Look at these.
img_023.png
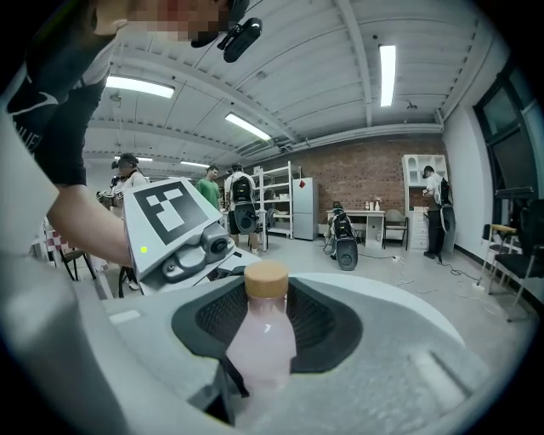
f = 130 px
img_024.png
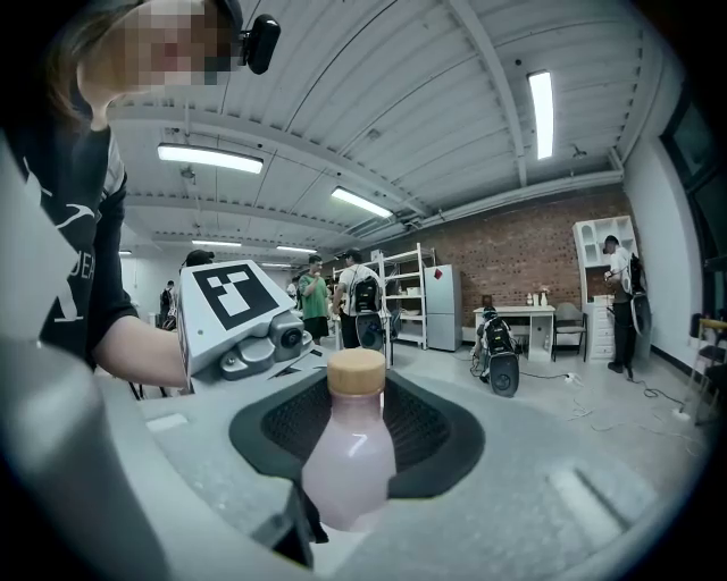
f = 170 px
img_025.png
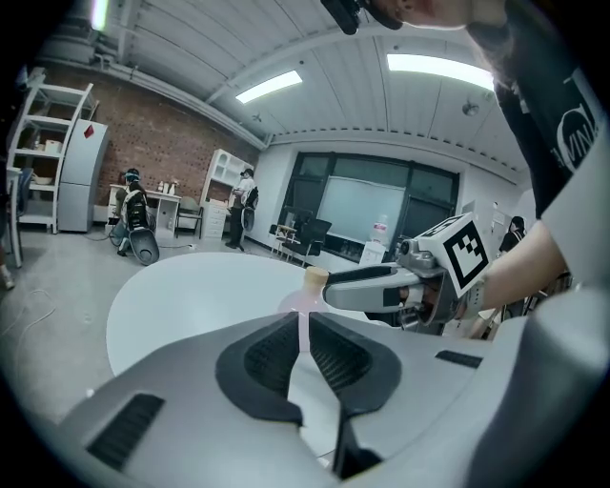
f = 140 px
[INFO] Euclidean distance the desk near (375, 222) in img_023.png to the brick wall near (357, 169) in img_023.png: 1.3 meters
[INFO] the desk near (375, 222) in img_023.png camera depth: 2.3 meters
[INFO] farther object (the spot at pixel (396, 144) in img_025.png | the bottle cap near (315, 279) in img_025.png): The spot at pixel (396, 144) in img_025.png
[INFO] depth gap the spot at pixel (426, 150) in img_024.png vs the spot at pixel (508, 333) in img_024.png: 0.3 meters
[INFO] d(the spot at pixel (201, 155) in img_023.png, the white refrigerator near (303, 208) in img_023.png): 4.0 meters
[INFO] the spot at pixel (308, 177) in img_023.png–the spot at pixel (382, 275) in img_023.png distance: 2.9 meters
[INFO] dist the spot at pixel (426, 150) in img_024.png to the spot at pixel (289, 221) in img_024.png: 2.8 meters
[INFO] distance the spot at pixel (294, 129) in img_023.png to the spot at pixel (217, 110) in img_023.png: 1.9 meters
